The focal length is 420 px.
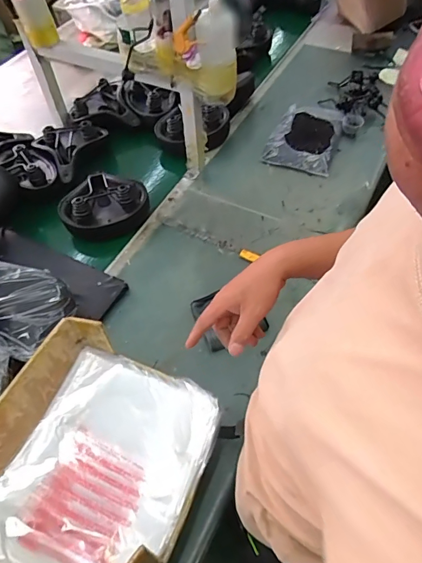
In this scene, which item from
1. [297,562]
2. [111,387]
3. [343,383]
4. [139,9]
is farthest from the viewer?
[139,9]

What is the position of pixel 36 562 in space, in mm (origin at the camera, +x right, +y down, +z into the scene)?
(-277, 445, 668)

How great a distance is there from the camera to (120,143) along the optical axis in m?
1.34

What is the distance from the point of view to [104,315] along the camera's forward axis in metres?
1.00

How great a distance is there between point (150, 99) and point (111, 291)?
67.7cm

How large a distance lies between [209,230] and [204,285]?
16.5 centimetres

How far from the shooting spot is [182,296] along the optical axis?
1.04 metres

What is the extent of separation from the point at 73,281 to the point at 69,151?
497 millimetres

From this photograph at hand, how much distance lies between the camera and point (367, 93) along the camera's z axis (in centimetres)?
139.5

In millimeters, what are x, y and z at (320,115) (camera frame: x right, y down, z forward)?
(352, -533, 1355)

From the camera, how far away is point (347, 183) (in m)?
1.22

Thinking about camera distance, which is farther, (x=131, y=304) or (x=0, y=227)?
(x=0, y=227)

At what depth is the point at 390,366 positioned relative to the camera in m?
0.23

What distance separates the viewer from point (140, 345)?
3.151 ft

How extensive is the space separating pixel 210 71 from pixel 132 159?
0.49 metres

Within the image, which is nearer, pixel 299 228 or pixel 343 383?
pixel 343 383

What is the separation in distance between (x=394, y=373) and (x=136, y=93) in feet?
4.61

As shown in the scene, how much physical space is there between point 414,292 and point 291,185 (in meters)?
1.04

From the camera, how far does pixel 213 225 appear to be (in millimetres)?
1147

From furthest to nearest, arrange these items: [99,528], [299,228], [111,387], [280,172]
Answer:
1. [280,172]
2. [299,228]
3. [111,387]
4. [99,528]

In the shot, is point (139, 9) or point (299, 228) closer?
point (139, 9)

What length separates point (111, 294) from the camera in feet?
3.38

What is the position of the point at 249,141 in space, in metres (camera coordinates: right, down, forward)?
(0.120, -0.440, 1.325)
